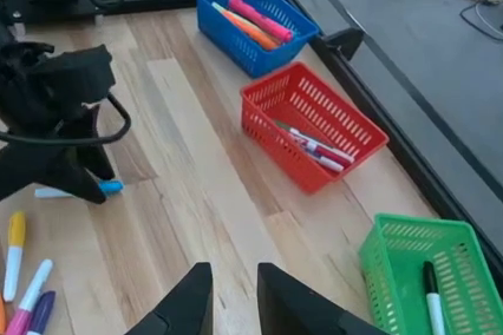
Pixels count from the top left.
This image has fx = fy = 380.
Query: which way to nudge the arm for the green basket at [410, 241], left or right
Result: right
Query: Determine whether the blue-capped marker at [43, 311] is positioned to the right of the gripper in the frame.
Result: No
Query: Please tell me if, in the camera image, the end effector must shift up or down to be aimed at the blue-capped marker at [43, 311].
Result: down
